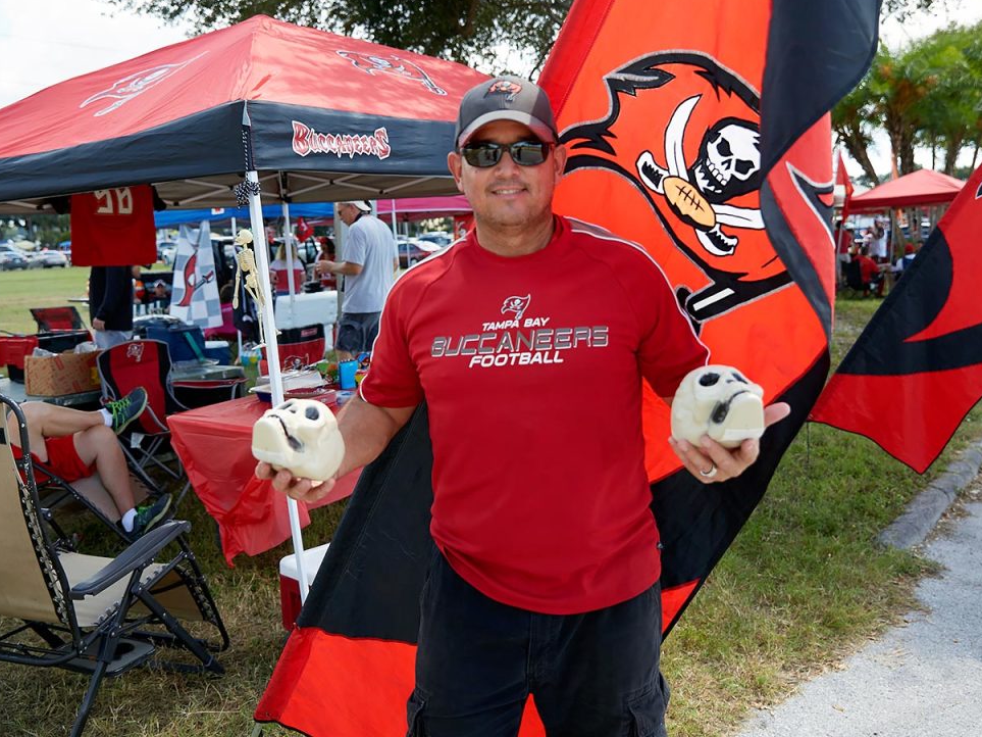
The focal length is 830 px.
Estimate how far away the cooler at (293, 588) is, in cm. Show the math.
Endpoints: (326, 543), (289, 631)
Physical size ~ 40.4 cm
Size in pixels = sqrt((326 - 289)**2 + (631 - 543)**2) = 95 px
Depth = focal length * physical size / size in pixels = 830 * 40.4 / 95 = 353.0 cm
